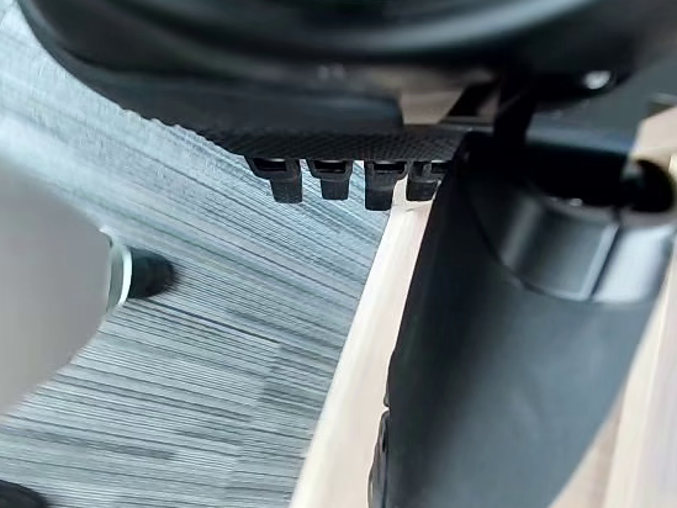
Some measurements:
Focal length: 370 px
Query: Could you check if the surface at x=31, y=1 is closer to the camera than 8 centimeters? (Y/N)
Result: Y.
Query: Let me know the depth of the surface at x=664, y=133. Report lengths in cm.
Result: The depth is 32.4 centimeters.
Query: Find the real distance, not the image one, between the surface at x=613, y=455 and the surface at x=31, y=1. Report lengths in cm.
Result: Approximately 41.3 centimeters.
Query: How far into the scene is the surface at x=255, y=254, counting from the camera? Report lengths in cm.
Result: Its depth is about 60.0 centimeters.
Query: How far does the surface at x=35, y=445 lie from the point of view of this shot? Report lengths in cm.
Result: Maybe 46.4 centimeters.
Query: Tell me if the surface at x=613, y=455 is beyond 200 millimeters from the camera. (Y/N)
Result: Y.
